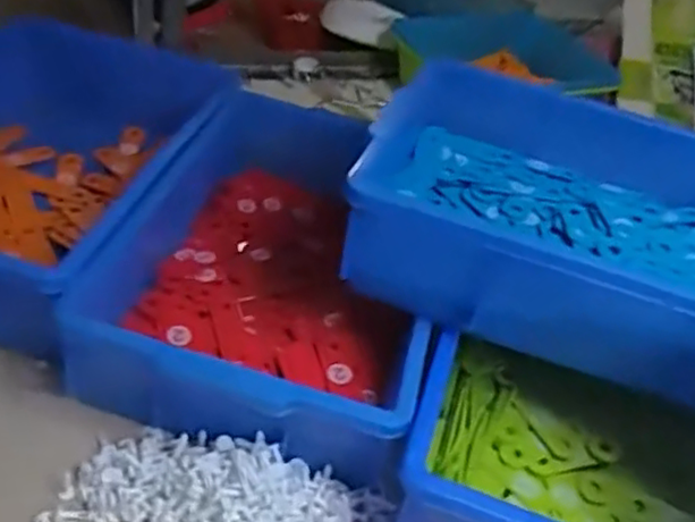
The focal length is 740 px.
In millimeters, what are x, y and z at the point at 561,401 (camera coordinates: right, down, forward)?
(171, 112, 588)

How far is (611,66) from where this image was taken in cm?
107.0

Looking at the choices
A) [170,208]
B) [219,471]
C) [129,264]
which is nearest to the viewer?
[219,471]

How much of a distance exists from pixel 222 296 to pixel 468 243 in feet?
0.771

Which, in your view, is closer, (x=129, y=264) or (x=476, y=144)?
(x=129, y=264)

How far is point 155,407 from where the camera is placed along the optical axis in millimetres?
513

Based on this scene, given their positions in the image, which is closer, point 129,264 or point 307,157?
point 129,264

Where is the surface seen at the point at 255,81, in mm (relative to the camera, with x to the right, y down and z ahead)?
(-119, -233, 959)

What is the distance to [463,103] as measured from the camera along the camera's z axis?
2.122 feet

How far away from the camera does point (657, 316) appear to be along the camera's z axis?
1.511 ft

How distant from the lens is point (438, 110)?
648 millimetres

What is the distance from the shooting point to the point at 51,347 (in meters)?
0.561

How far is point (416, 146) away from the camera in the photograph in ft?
2.175

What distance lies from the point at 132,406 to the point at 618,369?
343 millimetres

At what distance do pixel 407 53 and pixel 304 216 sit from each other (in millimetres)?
380

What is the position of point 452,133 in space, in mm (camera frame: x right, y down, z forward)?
(95, -115, 664)

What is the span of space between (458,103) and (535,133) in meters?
0.077

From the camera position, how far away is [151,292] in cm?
59.6

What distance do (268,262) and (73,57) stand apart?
32.0cm

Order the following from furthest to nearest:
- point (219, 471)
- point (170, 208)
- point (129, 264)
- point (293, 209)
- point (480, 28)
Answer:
point (480, 28), point (293, 209), point (170, 208), point (129, 264), point (219, 471)

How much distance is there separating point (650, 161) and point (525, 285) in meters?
0.247

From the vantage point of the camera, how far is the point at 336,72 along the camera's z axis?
1.026m

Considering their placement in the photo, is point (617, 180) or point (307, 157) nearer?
point (617, 180)
